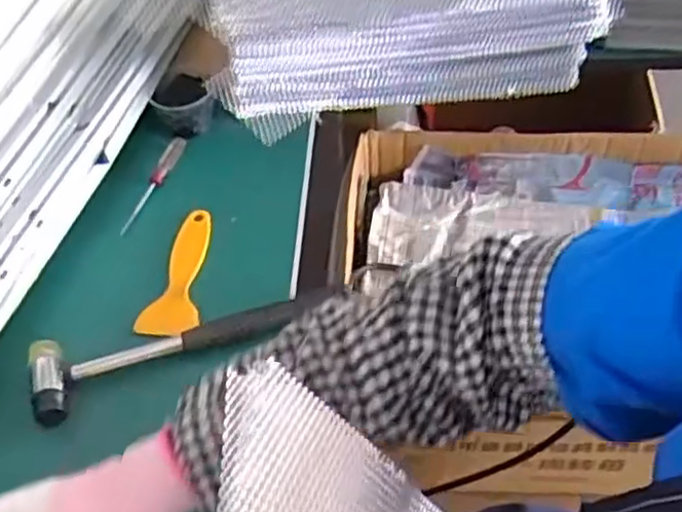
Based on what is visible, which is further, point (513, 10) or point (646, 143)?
point (646, 143)

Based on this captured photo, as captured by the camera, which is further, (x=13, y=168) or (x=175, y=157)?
(x=175, y=157)

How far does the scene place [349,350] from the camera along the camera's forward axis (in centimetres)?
42.3

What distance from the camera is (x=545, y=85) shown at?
73.4cm

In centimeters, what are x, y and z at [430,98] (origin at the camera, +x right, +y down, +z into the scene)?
(8.8, -15.5, 73.7)

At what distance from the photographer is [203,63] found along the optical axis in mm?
719

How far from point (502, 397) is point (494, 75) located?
0.393m

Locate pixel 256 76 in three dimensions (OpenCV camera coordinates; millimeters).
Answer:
(-80, -169, 695)

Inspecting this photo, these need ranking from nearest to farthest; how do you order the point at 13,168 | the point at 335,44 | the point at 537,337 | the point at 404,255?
the point at 537,337 < the point at 13,168 < the point at 335,44 < the point at 404,255

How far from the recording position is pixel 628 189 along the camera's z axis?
86.5 centimetres

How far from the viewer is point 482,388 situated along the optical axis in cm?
39.7

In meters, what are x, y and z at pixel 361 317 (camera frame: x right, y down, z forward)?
(0.011, 0.035, 0.430)

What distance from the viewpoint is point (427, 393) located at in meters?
0.418

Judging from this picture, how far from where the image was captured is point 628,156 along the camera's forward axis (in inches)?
33.71

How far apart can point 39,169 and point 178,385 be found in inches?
8.47

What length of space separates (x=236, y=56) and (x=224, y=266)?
215mm

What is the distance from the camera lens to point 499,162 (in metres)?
0.897

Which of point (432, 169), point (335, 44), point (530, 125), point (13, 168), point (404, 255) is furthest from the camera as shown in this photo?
point (530, 125)

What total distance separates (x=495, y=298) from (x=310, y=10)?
1.206 feet

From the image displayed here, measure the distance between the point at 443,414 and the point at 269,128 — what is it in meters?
0.420

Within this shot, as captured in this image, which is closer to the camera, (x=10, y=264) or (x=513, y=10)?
(x=10, y=264)

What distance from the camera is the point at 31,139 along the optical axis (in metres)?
0.618

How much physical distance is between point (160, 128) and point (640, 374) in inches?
20.18
